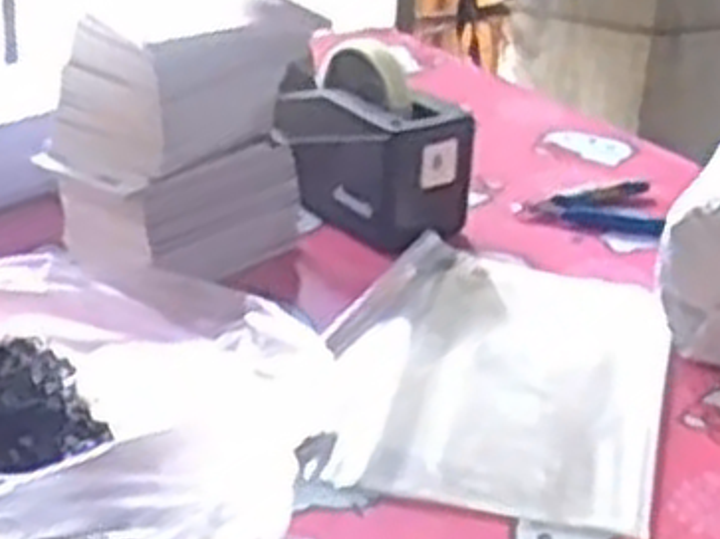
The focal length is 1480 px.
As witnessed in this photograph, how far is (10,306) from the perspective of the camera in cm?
70.2

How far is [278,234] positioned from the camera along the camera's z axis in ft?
3.331

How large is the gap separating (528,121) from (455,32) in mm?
1161

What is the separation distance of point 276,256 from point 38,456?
496 millimetres

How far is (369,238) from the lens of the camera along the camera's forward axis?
102.3 cm

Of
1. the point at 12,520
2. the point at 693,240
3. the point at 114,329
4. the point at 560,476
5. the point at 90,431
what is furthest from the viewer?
the point at 693,240

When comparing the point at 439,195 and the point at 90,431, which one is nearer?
the point at 90,431

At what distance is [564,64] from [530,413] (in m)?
1.547

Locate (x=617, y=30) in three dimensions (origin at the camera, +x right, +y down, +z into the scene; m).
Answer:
(0.388, -0.360, 2.197)

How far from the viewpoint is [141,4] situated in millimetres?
2041

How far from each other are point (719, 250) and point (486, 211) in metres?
0.269

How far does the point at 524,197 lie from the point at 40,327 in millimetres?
521

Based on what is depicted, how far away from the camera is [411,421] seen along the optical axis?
32.28 inches

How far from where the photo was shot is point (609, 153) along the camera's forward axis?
123.9 centimetres

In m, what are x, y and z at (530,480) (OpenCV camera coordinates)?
(0.089, 0.110, 0.770)

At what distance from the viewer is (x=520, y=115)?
1.268 metres

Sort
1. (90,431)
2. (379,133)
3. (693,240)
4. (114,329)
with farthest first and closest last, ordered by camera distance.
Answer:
(379,133) → (693,240) → (114,329) → (90,431)

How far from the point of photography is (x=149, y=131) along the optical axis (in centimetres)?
88.7

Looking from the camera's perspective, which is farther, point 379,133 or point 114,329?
point 379,133

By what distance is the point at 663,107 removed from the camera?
224.6 centimetres

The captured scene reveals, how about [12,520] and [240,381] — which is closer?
[12,520]

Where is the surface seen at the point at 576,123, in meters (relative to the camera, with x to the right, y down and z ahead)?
(0.189, -0.127, 1.281)

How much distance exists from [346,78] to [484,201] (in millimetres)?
153
